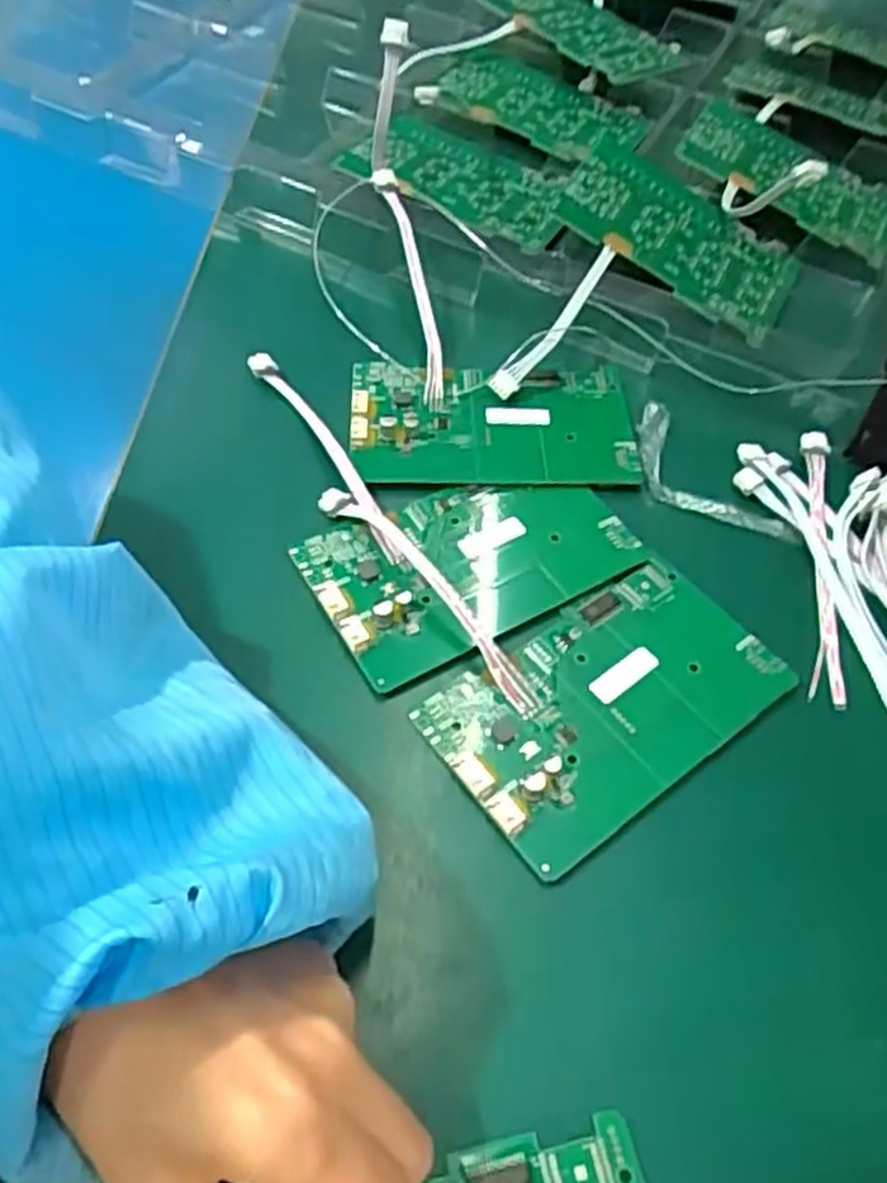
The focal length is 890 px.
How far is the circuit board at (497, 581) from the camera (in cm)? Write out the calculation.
Opposite edges: (330, 624), (594, 492)
Actual size ~ 12.4 cm
Apparent size = sqrt((594 - 330)**2 + (624 - 492)**2) = 295 px
Depth = focal length * actual size / apparent size = 890 * 12.4 / 295 = 37.4 cm
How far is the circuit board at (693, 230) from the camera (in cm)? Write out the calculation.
Opposite edges: (573, 170), (783, 307)
Actual size ~ 13.4 cm
Apparent size = sqrt((783 - 573)**2 + (307 - 170)**2) = 251 px
Depth = focal length * actual size / apparent size = 890 * 13.4 / 251 = 47.5 cm
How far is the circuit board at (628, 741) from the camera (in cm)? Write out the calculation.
Opposite edges: (473, 800), (716, 604)
Actual size ~ 11.9 cm
Apparent size = sqrt((716 - 473)**2 + (800 - 604)**2) = 312 px
Depth = focal length * actual size / apparent size = 890 * 11.9 / 312 = 33.9 cm
